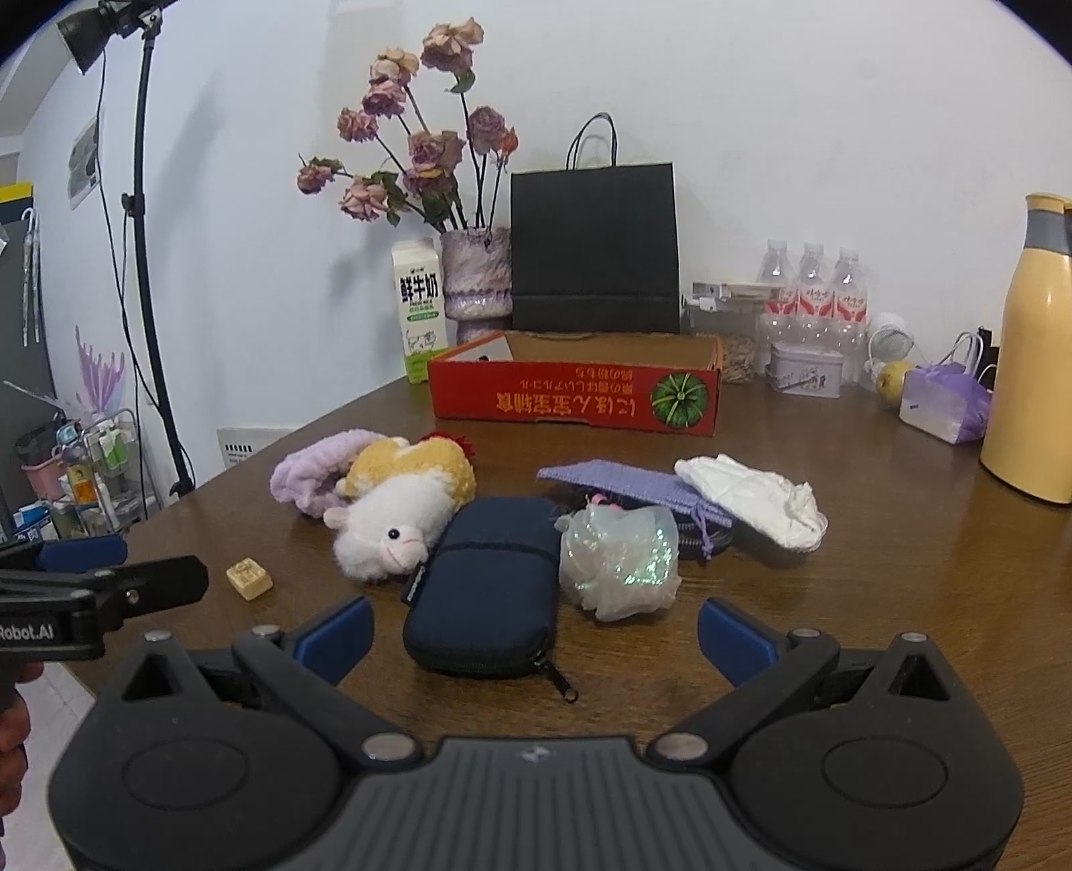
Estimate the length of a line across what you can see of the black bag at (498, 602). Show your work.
Real span ≈ 7.3 cm
Edge pixels: (409, 612), (557, 597)
Apparent span = √((557 − 409)² + (612 − 597)²) = 149 px
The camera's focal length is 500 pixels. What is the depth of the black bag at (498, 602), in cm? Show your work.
Depth = focal length × real span ÷ apparent span = 500 × 7.3 ÷ 149 = 24.5 cm
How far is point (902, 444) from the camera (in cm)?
45.2
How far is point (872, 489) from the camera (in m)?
0.363
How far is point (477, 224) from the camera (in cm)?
69.3
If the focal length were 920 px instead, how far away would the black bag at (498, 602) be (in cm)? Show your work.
Depth = focal length × real span ÷ apparent span = 920 × 7.3 ÷ 149 = 45.1 cm
